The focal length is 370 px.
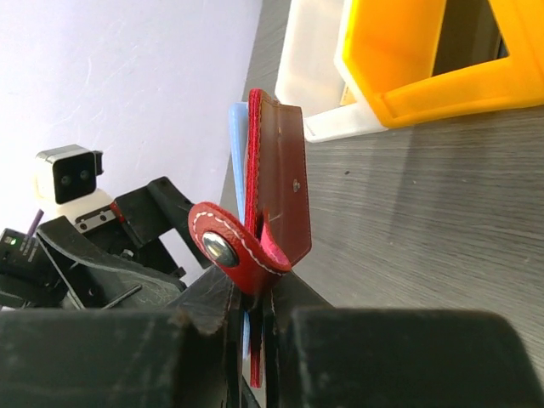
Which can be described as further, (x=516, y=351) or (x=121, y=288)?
(x=121, y=288)

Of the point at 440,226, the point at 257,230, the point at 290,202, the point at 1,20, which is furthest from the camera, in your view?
the point at 1,20

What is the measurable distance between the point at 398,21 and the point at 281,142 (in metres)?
0.209

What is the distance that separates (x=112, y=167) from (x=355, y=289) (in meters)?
0.595

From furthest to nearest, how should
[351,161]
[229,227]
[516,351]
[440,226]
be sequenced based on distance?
1. [351,161]
2. [440,226]
3. [229,227]
4. [516,351]

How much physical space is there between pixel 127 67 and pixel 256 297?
0.755m

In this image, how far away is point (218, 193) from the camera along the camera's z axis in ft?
2.752

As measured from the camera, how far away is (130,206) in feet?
1.109

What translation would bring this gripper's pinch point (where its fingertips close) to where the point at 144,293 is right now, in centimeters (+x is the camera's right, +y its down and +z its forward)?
(-8.1, 4.5, 10.1)

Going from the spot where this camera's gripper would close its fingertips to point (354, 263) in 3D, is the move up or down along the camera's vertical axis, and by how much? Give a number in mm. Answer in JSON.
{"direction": "down", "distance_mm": 38}

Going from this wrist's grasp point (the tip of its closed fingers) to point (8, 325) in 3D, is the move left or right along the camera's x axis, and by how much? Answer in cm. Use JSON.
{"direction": "left", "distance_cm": 1.7}

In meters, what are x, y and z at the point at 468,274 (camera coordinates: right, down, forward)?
(0.126, 0.045, 0.237)

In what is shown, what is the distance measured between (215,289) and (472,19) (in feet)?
0.918

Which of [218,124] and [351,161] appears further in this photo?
[218,124]

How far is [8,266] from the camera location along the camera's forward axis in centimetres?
31.1

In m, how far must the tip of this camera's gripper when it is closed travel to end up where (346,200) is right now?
0.235

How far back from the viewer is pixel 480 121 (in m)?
0.249

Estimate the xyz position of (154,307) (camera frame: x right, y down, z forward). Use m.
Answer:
(-0.081, 0.071, 0.251)

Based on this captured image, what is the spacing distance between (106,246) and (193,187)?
1.653ft

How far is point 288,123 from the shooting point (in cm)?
13.6

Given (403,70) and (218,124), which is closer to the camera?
(403,70)

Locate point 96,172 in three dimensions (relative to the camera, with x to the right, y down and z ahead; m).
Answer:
(-0.160, -0.029, 0.329)

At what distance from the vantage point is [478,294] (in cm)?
22.9

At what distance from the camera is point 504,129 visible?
232 mm

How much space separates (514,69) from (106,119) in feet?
2.333

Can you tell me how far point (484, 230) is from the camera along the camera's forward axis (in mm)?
232

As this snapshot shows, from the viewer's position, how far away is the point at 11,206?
0.685 m
